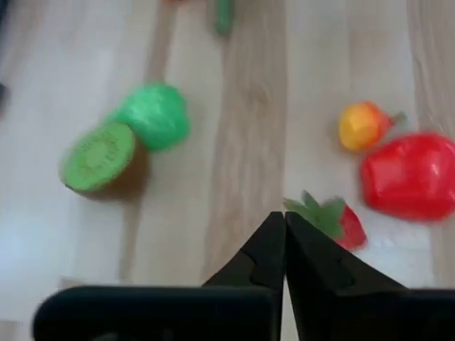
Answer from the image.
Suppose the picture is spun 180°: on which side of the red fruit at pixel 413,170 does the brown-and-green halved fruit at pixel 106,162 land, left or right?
Right

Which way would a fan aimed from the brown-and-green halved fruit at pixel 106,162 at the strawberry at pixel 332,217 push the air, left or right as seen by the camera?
Right

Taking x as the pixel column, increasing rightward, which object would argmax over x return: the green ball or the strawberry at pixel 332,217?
The strawberry

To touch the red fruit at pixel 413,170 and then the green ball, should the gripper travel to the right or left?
Left

